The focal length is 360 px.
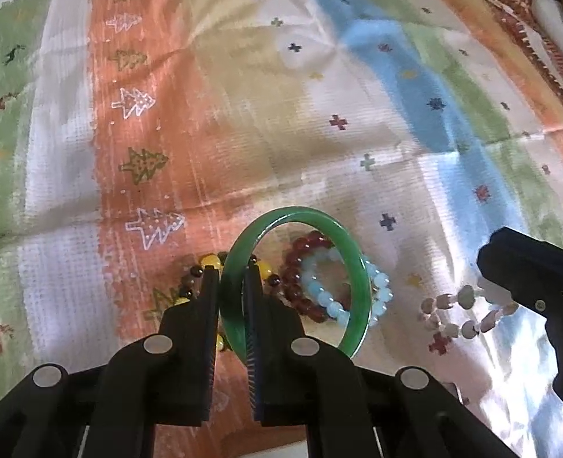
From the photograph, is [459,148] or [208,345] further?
[459,148]

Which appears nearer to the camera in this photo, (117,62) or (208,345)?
(208,345)

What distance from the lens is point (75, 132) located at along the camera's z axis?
267 mm

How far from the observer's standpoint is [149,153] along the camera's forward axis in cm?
27.9

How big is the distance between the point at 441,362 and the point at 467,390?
0.04 meters

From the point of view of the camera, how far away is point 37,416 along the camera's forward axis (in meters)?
0.05

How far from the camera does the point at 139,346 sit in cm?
7.7

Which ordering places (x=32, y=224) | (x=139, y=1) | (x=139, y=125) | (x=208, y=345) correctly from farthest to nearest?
1. (x=139, y=1)
2. (x=139, y=125)
3. (x=32, y=224)
4. (x=208, y=345)

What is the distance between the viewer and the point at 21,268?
0.658 ft

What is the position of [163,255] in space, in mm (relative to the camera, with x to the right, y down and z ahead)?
(-84, 20, 244)

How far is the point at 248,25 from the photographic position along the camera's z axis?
1.220 ft

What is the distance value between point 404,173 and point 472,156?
0.12m

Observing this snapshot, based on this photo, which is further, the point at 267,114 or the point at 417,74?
the point at 417,74

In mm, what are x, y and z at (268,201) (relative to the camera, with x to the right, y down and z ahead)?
(-10, -22, 277)

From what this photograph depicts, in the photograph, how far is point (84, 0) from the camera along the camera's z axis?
0.34 meters

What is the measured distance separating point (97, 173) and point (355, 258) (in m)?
0.22

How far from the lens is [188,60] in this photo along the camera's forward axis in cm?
33.1

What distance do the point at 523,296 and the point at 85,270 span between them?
25.6 cm

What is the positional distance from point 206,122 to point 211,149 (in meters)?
0.03

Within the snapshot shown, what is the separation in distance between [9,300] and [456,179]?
16.43 inches

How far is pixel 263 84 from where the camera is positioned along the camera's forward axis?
33.5 centimetres

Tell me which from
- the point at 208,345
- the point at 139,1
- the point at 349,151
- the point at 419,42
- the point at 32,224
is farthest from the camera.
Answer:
the point at 419,42

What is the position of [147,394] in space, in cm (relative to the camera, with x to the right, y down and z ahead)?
(-2.7, 3.6, 6.5)
